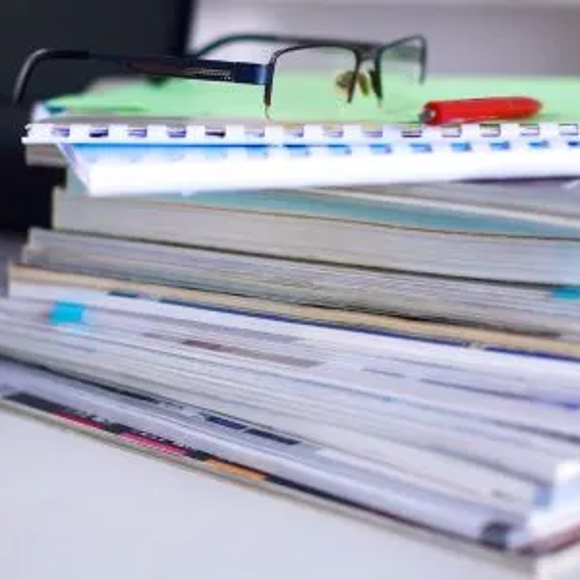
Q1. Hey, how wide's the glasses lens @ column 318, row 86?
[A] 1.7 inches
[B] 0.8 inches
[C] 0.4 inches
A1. [A]

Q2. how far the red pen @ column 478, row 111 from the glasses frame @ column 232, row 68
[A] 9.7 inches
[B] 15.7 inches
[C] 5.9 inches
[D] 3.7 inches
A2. [D]

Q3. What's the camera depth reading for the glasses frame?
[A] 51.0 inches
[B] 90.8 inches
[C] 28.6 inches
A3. [C]

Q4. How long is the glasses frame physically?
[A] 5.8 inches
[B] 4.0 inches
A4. [A]

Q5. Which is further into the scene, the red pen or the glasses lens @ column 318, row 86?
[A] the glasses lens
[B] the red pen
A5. [A]

